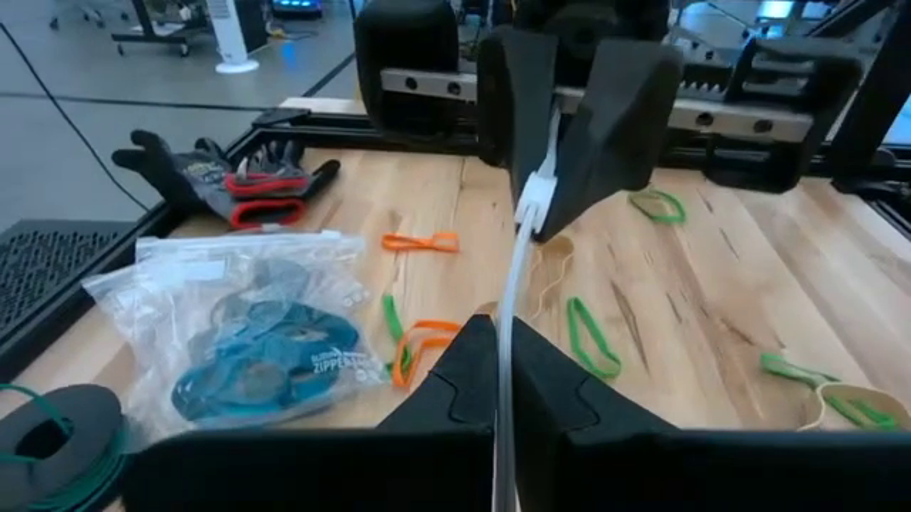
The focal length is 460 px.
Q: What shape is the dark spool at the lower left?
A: Round, with a hole in the middle
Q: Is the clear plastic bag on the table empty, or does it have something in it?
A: The clear plastic bag has blue items in it.
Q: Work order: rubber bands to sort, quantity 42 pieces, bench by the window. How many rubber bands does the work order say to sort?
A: The work order says to sort 42 pieces.
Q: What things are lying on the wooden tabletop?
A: Rubber bands, a plastic bag, a spool, a glove and a tool with red handles
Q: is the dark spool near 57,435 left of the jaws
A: Yes.
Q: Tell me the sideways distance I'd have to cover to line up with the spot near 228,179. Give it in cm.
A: left by 22.4
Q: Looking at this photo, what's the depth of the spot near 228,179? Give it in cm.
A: 42.2
